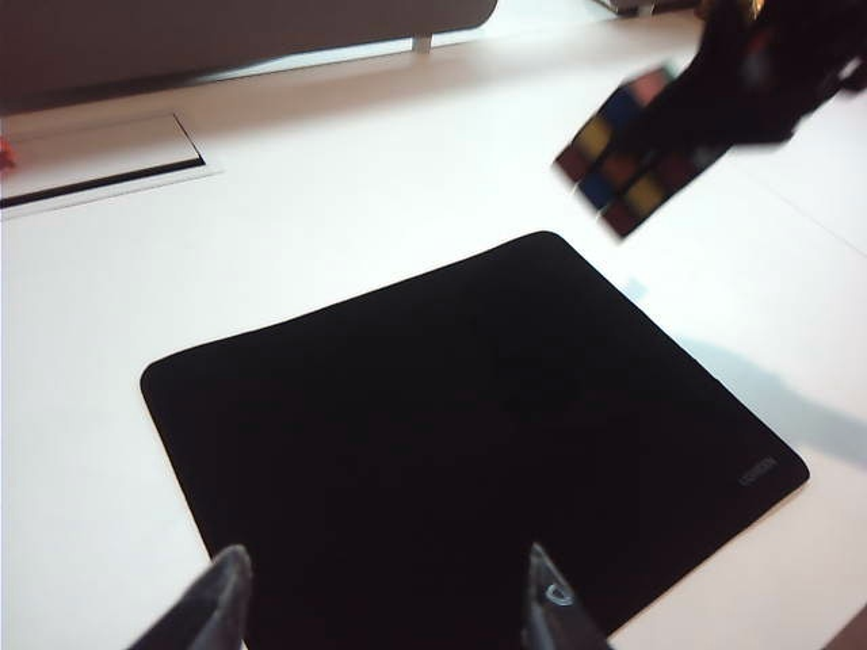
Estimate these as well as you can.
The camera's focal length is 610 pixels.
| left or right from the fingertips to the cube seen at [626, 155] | right |
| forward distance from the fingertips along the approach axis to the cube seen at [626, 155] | 10.0 inches |
